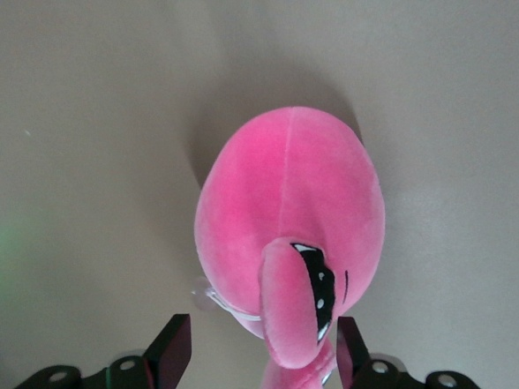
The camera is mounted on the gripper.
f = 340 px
Prompt: How far off is the pink toy at 289,229 from the hand's fingertips? A rough figure will do.
Response: Roughly 6 cm.

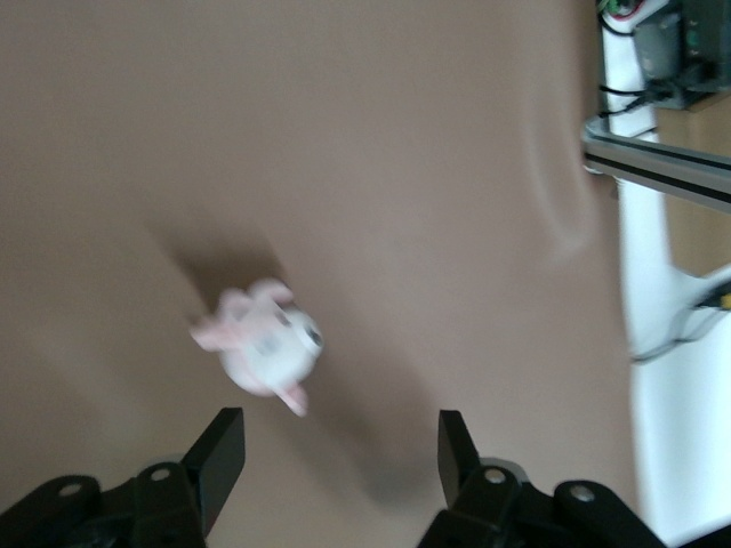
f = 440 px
Prompt: How far off is the small pale pink-and-white puppy plush at 267,341 from the hand's fingertips? A rough figure will do.
Response: Roughly 37 cm.

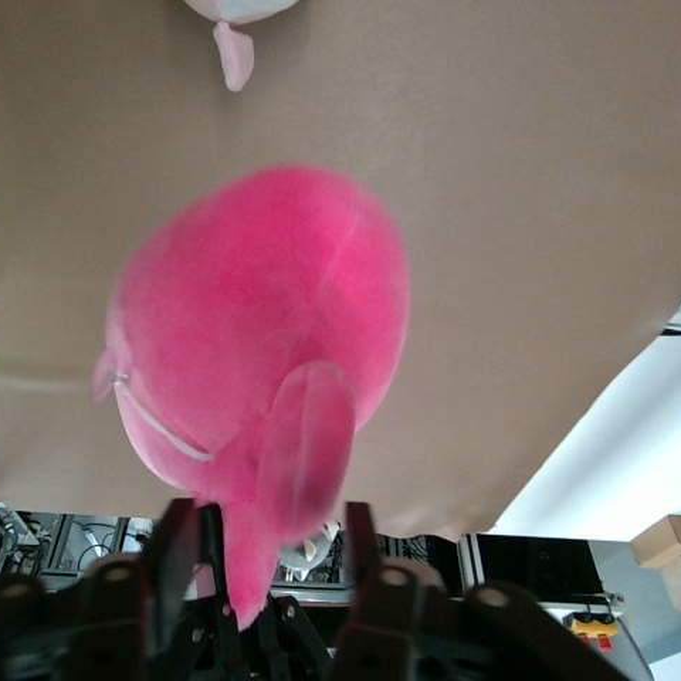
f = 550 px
Prompt: How far off is the pink toy at 260,311 from the hand's fingertips? A rough figure will do.
Response: Roughly 8 cm.

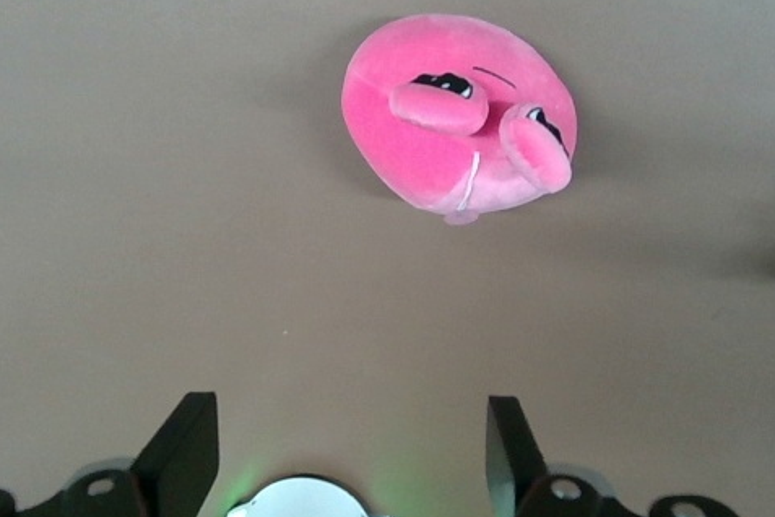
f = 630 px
Prompt: How far off is the pink toy at 460,117 from the hand's fingertips? A rough figure will do.
Response: Roughly 25 cm.

